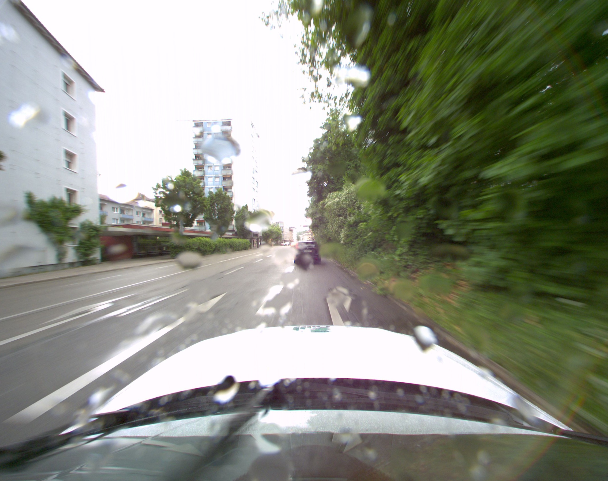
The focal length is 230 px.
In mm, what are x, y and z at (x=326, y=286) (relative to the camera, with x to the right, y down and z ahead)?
(628, 1564, 7686)

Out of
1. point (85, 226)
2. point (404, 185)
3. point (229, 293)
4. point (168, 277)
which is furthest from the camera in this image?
point (85, 226)

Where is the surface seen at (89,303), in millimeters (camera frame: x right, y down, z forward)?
(-5685, 1647, 5898)

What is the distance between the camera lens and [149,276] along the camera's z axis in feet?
35.7

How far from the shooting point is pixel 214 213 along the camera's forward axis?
39.0 m

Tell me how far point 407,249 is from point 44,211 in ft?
69.4

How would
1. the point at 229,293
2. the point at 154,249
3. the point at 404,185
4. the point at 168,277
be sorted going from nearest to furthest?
the point at 404,185
the point at 229,293
the point at 168,277
the point at 154,249

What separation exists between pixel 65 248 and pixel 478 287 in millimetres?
23411

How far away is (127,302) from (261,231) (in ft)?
205

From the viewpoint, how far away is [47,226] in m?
14.4

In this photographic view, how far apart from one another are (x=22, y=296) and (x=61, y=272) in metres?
9.28

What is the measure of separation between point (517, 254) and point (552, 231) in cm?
50

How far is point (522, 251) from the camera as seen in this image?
306 cm

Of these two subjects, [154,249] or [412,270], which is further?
[154,249]

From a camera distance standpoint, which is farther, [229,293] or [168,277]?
[168,277]

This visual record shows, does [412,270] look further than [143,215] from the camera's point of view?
No

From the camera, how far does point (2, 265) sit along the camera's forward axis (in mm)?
11909

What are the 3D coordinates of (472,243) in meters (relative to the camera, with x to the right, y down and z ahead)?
(2.85, 0.07, 3.96)

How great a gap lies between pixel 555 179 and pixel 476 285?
2.25 metres

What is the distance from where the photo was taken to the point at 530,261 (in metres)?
3.07

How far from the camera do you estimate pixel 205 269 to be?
42.0ft

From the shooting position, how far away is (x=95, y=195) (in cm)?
1951

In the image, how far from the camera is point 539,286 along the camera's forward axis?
2782 mm
